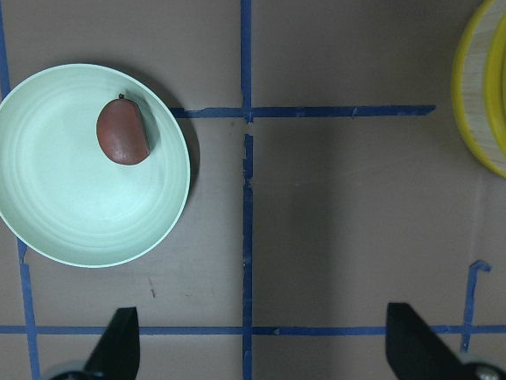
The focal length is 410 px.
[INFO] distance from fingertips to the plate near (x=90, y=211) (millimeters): 306
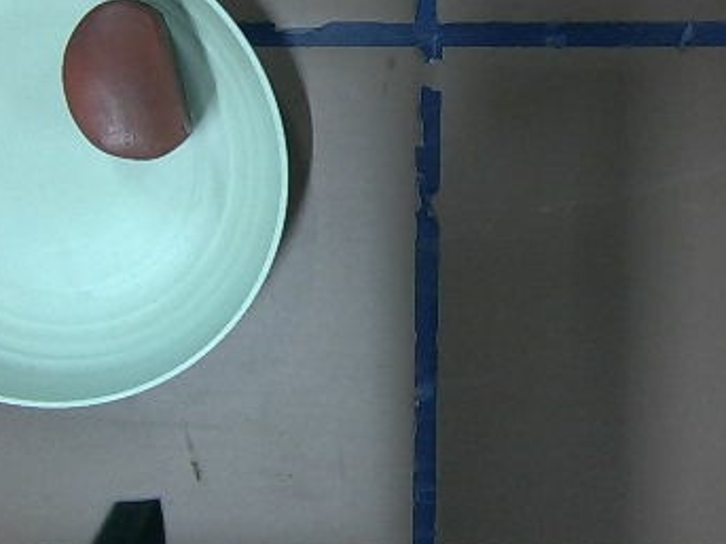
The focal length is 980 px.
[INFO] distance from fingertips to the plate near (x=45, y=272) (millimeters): 307
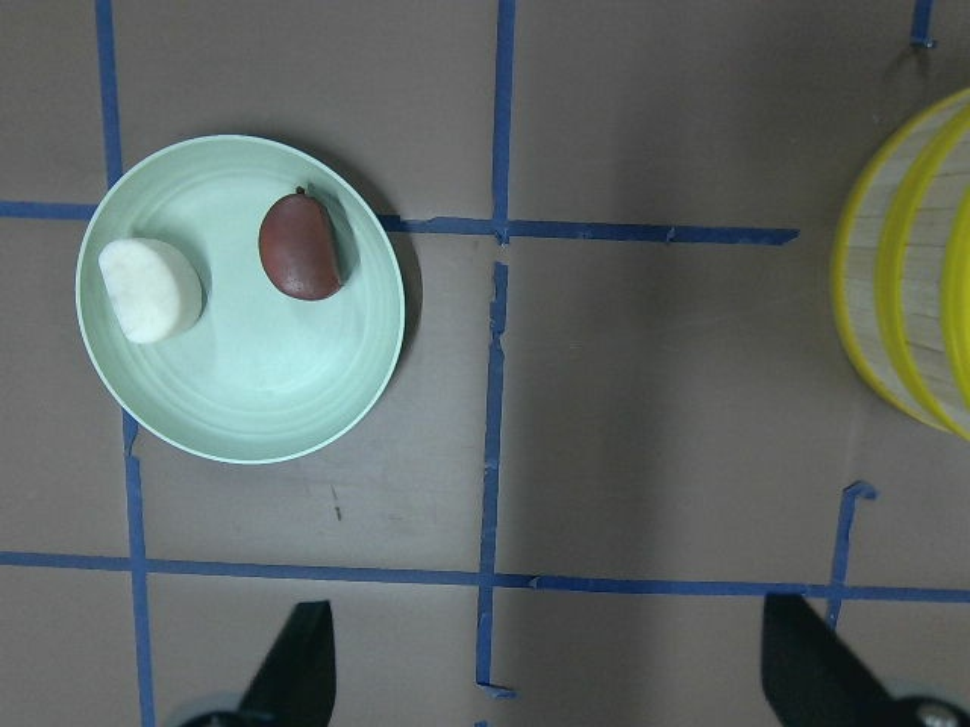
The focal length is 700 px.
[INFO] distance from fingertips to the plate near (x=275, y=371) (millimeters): 337
